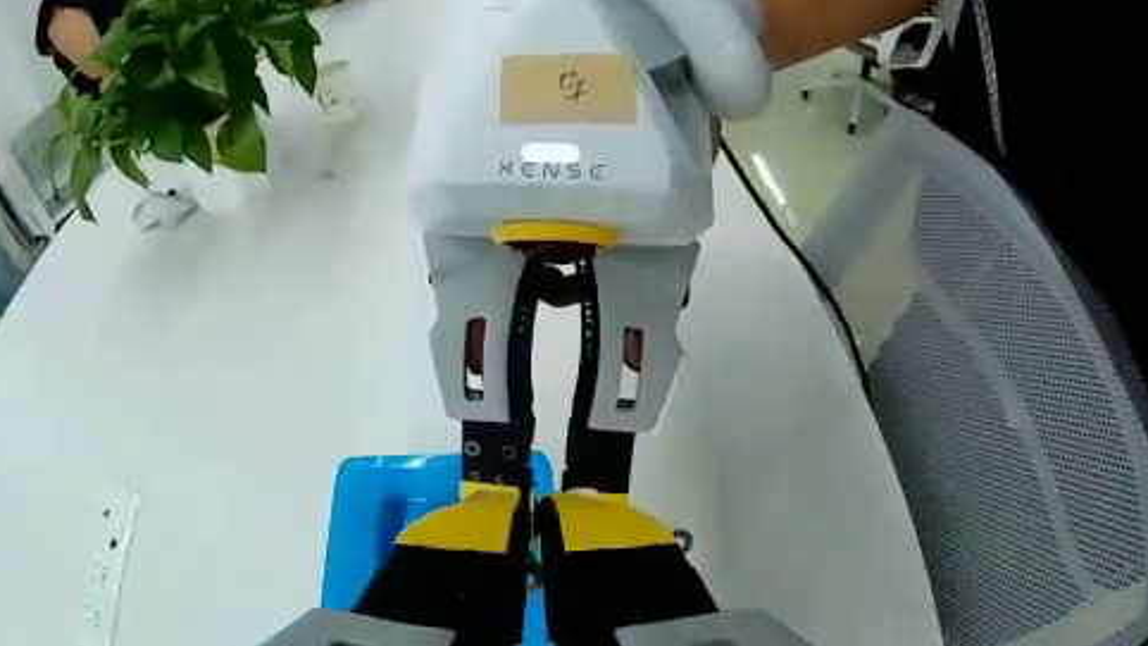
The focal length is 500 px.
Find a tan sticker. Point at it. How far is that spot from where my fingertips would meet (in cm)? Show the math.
Where the fingertips would meet: pixel (546, 503), depth ≈ 11.6 cm
Tan sticker: pixel (546, 87), depth ≈ 8.9 cm
Ahead = object depth - fingertip depth = 8.9 - 11.6 = -2.7 cm
Right of the fingertips ≈ -0.1 cm
Down from the fingertips ≈ -9.2 cm
Straight-line distance = √(ahead² + right² + down²) = √((-2.7)² + (-0.1)² + (-9.2)²) = 9.6 cm
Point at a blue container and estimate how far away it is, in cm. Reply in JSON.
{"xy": [387, 492], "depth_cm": 27.9}
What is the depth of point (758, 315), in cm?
35.6
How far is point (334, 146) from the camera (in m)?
0.645
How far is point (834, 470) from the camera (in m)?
0.260
